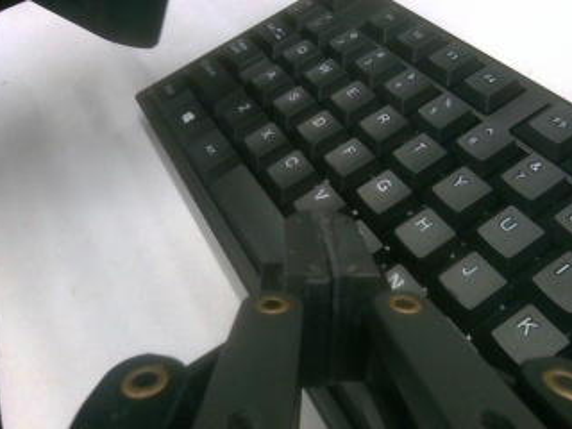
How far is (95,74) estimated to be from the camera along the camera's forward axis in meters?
0.228

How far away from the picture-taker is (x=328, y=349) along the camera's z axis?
0.075m

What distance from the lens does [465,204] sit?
119 mm

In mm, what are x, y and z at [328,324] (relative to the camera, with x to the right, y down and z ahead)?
(8, 21, 74)

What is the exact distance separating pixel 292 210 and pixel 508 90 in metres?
0.090

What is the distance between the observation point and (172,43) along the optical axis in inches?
9.08

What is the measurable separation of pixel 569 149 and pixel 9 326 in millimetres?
210

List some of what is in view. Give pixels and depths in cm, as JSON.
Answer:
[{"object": "black keyboard", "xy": [456, 152], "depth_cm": 13.3}]

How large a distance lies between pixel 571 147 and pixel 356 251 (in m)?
0.092

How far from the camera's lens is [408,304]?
68 millimetres

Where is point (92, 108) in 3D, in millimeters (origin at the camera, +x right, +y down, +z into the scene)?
(-107, -59, 212)

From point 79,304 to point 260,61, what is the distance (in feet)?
0.423

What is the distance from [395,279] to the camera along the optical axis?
11.1cm

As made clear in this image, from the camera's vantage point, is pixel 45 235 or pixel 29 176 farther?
pixel 29 176

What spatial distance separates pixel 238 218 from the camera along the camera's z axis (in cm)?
13.6

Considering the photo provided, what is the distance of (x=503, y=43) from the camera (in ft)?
0.603

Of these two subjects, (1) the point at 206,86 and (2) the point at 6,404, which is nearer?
(2) the point at 6,404

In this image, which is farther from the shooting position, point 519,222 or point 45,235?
point 45,235
